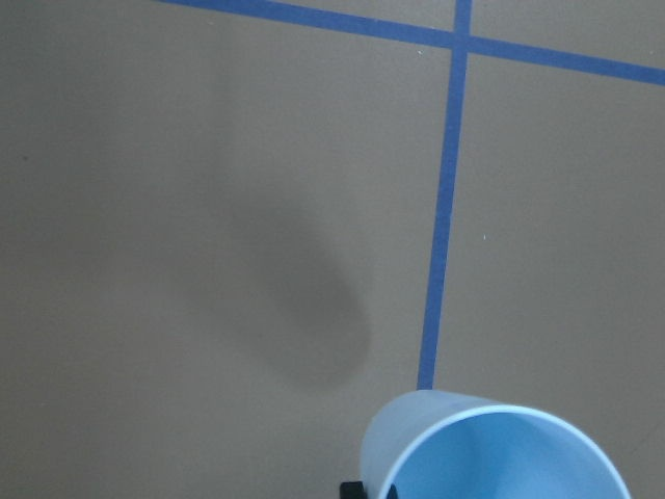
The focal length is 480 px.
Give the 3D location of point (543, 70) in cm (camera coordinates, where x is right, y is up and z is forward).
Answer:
(12.8, 11.0, 29.1)

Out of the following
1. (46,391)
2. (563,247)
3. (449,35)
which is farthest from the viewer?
(563,247)

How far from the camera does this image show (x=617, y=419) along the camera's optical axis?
0.314 m

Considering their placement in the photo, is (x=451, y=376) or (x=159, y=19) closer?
(x=159, y=19)

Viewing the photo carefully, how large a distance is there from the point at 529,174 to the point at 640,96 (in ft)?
0.302

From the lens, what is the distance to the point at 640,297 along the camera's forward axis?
1.025ft

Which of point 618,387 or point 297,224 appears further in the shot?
point 618,387

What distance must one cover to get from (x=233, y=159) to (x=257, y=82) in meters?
0.044

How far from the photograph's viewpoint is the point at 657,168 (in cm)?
30.9

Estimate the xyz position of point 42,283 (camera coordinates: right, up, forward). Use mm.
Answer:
(-149, -16, 248)

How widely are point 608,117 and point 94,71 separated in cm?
30.0

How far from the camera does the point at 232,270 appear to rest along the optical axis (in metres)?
0.265

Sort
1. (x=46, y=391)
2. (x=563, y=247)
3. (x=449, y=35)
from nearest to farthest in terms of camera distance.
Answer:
(x=46, y=391) < (x=449, y=35) < (x=563, y=247)

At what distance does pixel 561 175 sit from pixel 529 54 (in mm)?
75

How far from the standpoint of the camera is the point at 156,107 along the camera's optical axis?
0.253 metres

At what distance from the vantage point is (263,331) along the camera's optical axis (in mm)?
270

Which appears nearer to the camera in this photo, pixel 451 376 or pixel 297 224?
pixel 297 224

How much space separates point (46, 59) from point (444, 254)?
237 mm

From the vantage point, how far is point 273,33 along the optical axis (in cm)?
26.2

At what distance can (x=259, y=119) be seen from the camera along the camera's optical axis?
26.3 cm

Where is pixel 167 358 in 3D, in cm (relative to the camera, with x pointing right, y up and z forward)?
(-8.9, -5.8, 26.1)

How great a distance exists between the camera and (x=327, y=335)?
10.89 inches

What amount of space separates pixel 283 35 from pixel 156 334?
0.576ft
